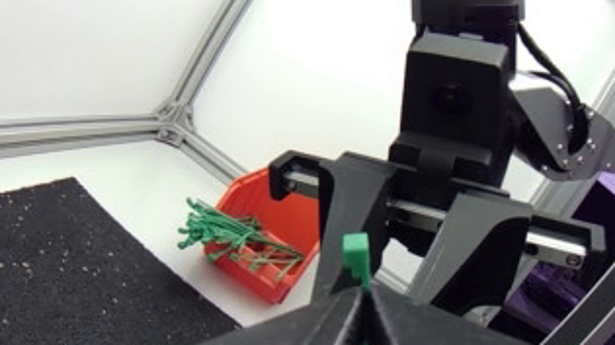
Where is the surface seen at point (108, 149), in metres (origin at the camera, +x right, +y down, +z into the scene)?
(-0.351, -0.041, 0.723)

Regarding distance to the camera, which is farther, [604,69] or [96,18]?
[604,69]

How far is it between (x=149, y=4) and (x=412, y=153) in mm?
635

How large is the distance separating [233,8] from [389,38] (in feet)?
1.04

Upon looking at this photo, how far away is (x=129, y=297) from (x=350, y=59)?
0.58 meters

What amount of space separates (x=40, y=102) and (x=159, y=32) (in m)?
0.26

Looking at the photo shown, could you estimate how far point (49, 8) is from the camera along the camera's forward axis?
0.50 metres

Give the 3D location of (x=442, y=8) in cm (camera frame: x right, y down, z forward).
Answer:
(7.0, -8.8, 21.7)

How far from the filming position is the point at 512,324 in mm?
1143

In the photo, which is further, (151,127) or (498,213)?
(151,127)

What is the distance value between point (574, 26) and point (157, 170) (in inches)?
32.00

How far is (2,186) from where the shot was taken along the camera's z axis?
0.47m

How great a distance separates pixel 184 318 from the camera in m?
0.46

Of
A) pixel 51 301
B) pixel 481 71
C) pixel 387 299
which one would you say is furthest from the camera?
pixel 51 301

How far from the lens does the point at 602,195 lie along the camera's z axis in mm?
1570

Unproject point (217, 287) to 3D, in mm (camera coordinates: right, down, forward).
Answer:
(-121, 151, 565)

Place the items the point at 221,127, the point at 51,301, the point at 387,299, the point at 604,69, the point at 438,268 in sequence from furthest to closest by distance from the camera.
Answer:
1. the point at 221,127
2. the point at 604,69
3. the point at 51,301
4. the point at 438,268
5. the point at 387,299

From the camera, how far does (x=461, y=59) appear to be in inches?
6.75

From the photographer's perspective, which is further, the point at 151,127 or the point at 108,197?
the point at 151,127

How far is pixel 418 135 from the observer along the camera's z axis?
20.0 centimetres

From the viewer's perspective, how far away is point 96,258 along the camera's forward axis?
1.502 feet

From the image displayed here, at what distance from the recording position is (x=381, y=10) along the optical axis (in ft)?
2.59

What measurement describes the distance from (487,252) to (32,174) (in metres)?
0.58
